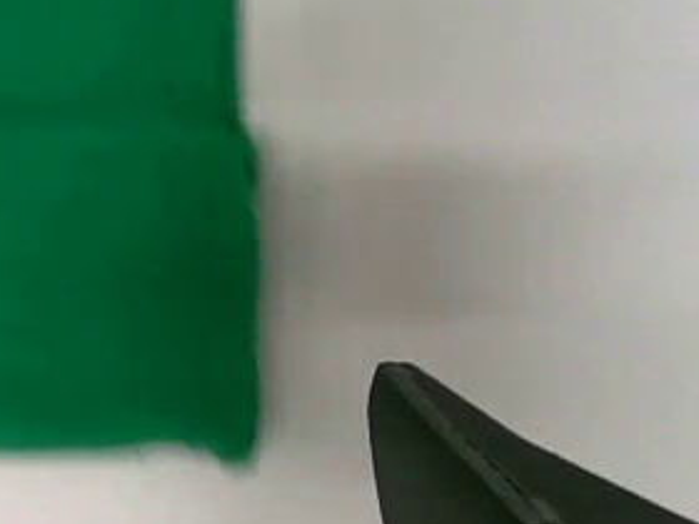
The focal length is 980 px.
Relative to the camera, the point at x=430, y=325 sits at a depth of 0.262 metres.
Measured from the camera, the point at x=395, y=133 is 0.238 metres away.
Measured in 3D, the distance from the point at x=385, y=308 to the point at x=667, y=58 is 0.088 metres.
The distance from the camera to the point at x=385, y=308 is 0.259 metres.
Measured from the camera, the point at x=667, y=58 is 0.234 metres away.
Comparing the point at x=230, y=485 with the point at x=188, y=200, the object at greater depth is the point at x=230, y=485.
